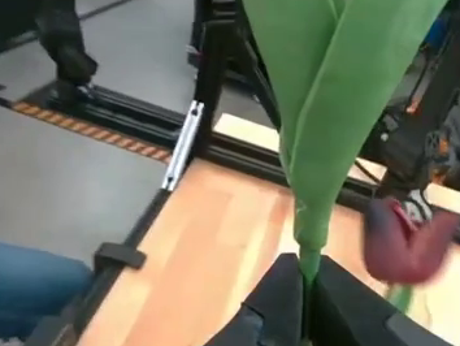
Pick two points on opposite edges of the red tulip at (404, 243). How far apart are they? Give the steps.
True size ≈ 4.1 cm
Edges: (365, 234), (445, 254)
Apparent size = sqrt((445 - 365)^2 + (254 - 234)^2) = 82 px
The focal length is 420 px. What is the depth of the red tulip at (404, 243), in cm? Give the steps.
Depth = focal length * true size / apparent size = 420 * 4.1 / 82 = 21.0 cm
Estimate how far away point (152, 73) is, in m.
2.762
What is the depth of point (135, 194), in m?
1.838
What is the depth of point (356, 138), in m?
0.078
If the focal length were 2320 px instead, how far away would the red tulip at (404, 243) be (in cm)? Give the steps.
Depth = focal length * true size / apparent size = 2320 * 4.1 / 82 = 116.0 cm
